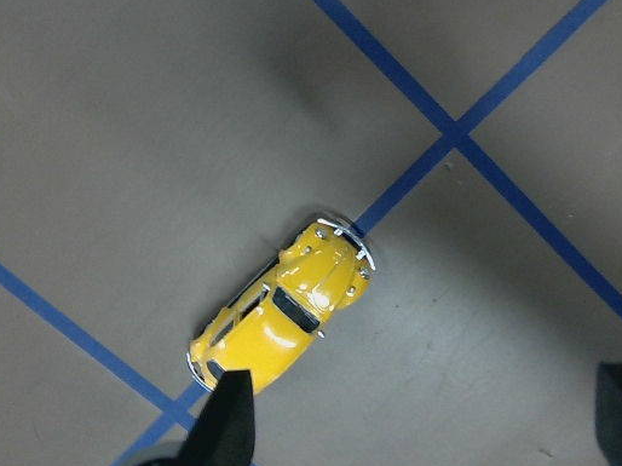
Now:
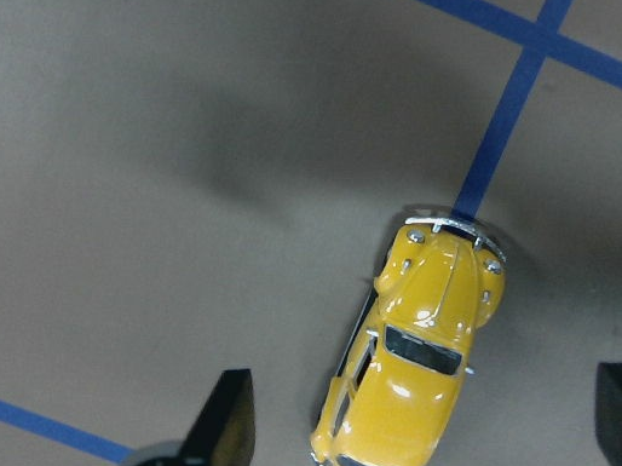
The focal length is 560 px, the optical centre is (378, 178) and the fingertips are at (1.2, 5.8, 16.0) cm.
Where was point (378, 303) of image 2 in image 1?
[277, 268]
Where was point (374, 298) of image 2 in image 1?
[275, 263]
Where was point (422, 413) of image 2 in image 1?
[278, 352]
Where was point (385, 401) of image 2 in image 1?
[256, 335]
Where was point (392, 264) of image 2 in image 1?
[297, 246]
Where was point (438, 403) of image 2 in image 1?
[291, 349]
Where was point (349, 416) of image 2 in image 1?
[227, 337]
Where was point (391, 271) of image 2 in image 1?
[295, 250]
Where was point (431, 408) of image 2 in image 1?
[285, 351]
